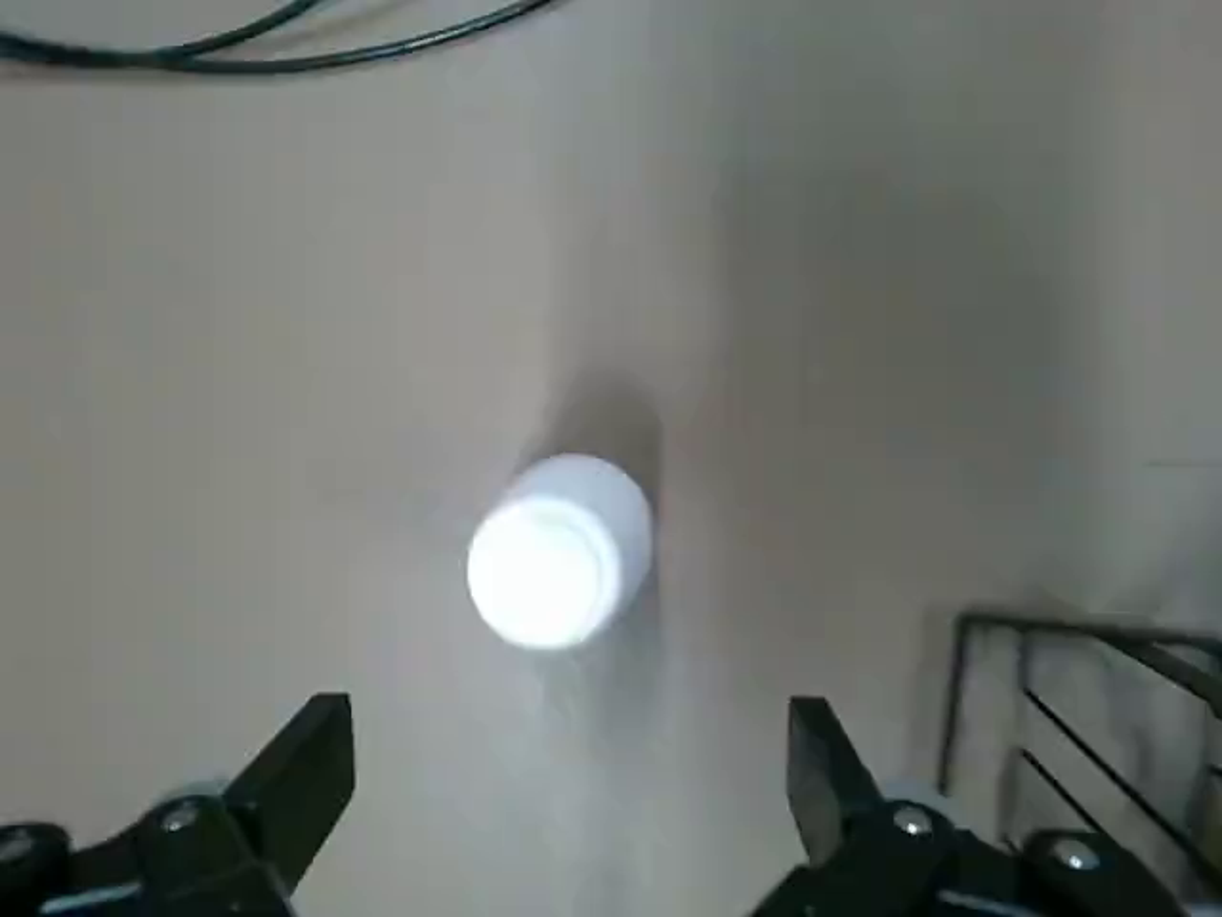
- What's the camera's distance to the white cup at <558, 547>?
- Depth: 10.1 inches.
- To pick up the white cup at <558, 547>, how wide is it across?
- Something like 2.3 inches.
